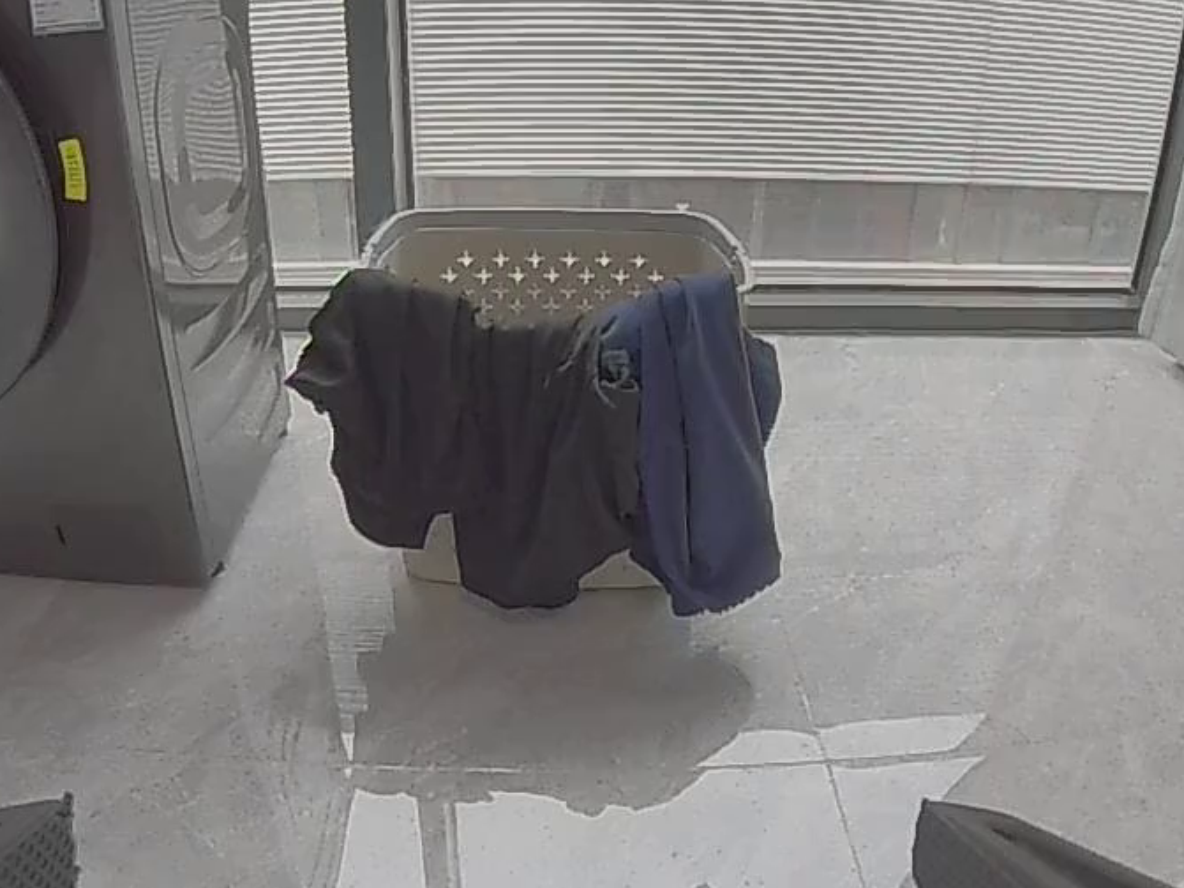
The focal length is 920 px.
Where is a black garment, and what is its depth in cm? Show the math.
Pixel: (461, 412)
Opposite edges: (323, 414), (638, 479)
Span in pixels = sqrt((638 - 323)^2 + (479 - 414)^2) = 322 px
Actual span ≈ 28.4 cm
Distance from the camera = focal length * actual span / span in pixels = 920 * 28.4 / 322 = 81.1 cm
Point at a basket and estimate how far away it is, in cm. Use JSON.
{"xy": [521, 262], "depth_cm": 105.4}
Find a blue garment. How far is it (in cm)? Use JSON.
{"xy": [708, 383], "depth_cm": 78.7}
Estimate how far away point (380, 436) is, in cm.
82.5
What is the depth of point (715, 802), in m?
0.708
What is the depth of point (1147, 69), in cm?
140.5
